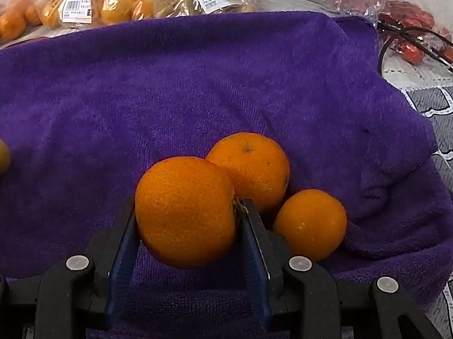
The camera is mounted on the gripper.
(1) Horizontal direction for moving the orange near (184, 198) to the purple towel near (87, 108)? (left/right)
Solution: left
(2) Is the orange near (184, 198) too wide for the robot's fingers, which open to 0.064 m? (Y/N)
Solution: N
(3) To bring the orange near (184, 198) over to the purple towel near (87, 108), does the robot need to move it down or up in the image?
Solution: up
(4) From the camera's viewpoint, does the purple towel near (87, 108) sit closer or farther than the orange near (184, 198)?
Solution: farther
